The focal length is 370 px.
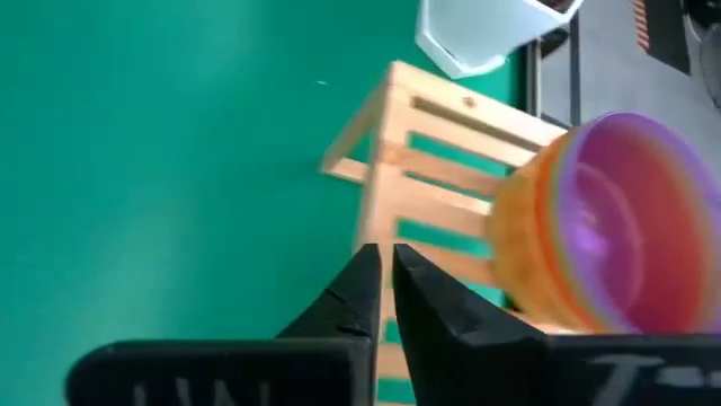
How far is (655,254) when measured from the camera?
213 millimetres

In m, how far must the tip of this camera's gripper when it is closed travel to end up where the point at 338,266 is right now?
0.26

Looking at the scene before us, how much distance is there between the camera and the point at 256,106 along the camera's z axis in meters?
0.37

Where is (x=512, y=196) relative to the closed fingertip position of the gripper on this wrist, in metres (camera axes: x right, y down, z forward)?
(0.072, -0.022, 0.089)

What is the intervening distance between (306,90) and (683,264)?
1.131ft

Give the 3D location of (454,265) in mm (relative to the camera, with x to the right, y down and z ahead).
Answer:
(54, 35, 208)

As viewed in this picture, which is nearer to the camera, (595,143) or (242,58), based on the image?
(595,143)

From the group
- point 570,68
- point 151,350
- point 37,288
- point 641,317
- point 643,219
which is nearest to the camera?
point 151,350

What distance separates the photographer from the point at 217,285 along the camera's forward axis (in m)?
0.32

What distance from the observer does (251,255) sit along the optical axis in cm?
33.4

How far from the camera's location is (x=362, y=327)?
0.06 meters

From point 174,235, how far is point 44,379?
0.13m

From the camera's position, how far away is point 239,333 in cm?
31.4

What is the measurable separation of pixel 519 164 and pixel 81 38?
387 mm

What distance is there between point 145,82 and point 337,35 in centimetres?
21.5

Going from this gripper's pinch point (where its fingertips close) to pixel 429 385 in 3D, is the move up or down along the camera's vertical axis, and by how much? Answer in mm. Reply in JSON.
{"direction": "down", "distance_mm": 19}

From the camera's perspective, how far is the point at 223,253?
32.5cm

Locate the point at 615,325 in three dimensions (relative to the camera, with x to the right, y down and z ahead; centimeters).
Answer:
(11.2, 5.3, 15.9)

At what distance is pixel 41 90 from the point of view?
1.002ft

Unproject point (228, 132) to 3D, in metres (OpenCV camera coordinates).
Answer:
(-0.126, -0.068, 0.355)

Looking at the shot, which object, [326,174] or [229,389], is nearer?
[229,389]

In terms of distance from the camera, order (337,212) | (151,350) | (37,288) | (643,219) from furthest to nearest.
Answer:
(337,212)
(37,288)
(643,219)
(151,350)

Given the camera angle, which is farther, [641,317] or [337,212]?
[337,212]

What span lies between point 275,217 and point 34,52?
0.25 metres

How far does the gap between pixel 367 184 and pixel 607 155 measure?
0.14m

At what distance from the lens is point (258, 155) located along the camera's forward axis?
360 mm

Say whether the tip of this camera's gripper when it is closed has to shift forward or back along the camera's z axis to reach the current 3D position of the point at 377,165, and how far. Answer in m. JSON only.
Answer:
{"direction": "forward", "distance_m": 0.099}
